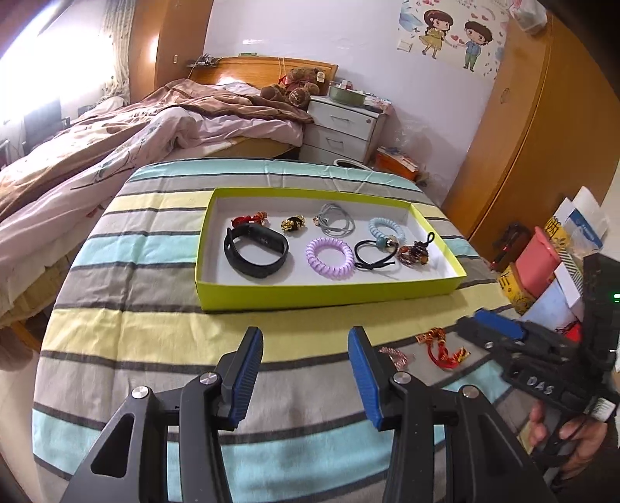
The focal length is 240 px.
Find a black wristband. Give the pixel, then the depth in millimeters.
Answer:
[257,252], 236 millimeters

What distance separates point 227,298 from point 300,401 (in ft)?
0.305

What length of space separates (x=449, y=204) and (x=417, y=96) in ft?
2.559

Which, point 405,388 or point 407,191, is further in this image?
point 407,191

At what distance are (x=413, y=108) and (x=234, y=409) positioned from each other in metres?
1.776

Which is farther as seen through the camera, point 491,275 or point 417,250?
point 491,275

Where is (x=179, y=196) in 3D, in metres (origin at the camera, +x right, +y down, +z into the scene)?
(-0.177, -0.103, 0.285)

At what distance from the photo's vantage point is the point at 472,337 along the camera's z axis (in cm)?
15.3

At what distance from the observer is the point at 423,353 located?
191mm

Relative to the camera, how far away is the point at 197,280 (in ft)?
0.540

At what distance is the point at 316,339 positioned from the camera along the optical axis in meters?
0.185

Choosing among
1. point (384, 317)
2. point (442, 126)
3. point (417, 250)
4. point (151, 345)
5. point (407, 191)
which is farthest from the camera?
point (442, 126)

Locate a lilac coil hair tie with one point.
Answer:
(329,257)

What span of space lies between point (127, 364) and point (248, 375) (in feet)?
0.397

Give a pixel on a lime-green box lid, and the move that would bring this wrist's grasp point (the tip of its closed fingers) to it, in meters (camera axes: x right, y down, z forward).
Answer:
(329, 296), offset (0.019, -0.013, 0.065)

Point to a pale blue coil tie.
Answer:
(386, 228)

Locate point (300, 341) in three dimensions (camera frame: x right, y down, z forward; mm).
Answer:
(-5, 55, 182)

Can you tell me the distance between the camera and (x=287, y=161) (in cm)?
40.8

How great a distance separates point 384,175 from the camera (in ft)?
1.506

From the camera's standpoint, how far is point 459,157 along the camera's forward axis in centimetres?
127.4

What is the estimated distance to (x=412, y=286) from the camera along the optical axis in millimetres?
213
